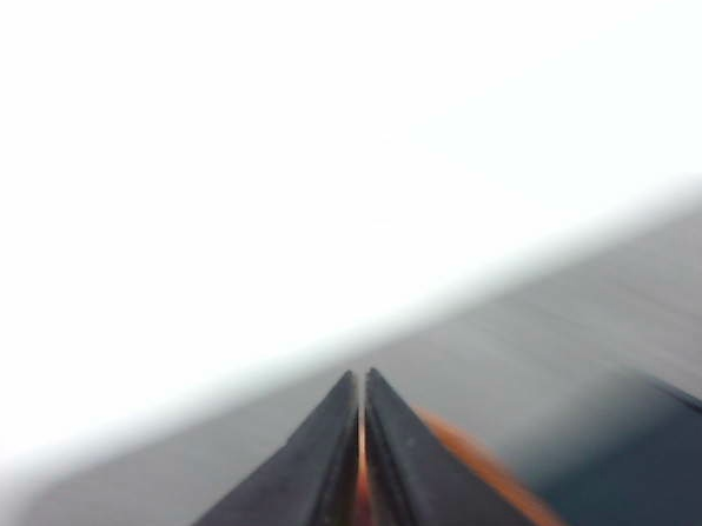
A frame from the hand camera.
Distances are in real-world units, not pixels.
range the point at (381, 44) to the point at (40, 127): 43.1 cm
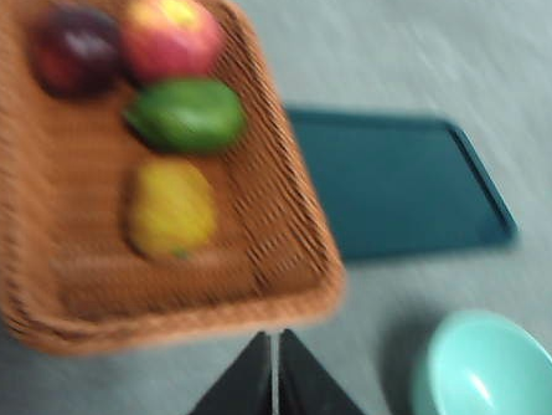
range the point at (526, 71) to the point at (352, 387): 56.8 cm
